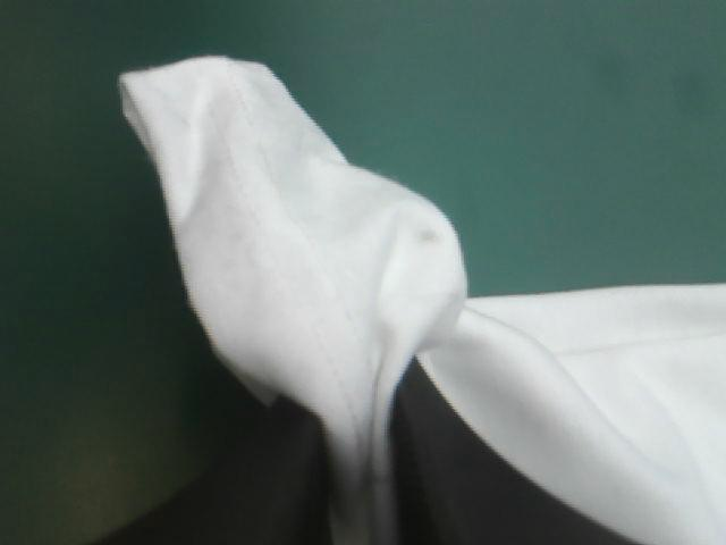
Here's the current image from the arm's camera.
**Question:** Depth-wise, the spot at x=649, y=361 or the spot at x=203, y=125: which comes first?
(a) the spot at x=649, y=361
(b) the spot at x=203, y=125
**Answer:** b

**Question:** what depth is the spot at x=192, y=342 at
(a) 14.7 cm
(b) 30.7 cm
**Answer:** a

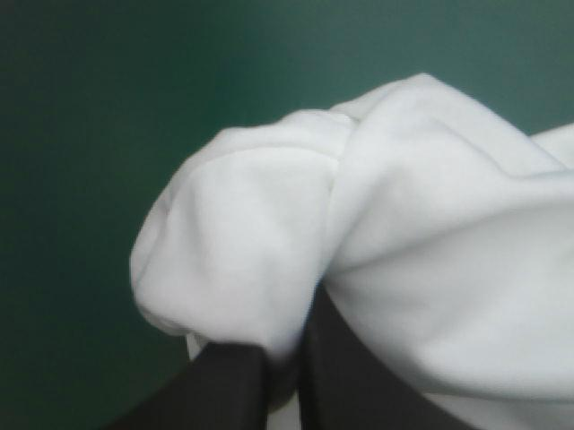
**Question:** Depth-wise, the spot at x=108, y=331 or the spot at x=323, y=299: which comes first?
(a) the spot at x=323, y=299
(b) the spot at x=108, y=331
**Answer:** a

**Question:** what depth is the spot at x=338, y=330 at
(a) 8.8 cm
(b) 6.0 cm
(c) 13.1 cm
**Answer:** a

